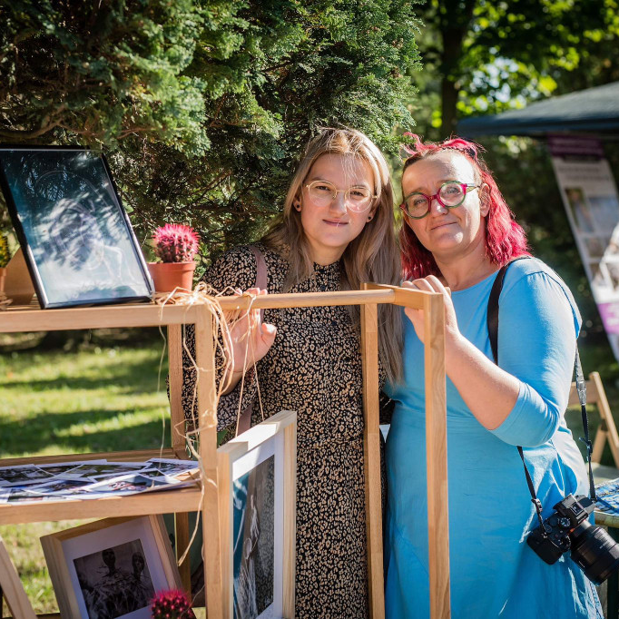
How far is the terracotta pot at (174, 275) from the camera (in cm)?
160.2
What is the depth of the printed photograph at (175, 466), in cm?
174.4
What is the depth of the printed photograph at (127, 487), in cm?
158.3
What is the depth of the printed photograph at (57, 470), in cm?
175.4
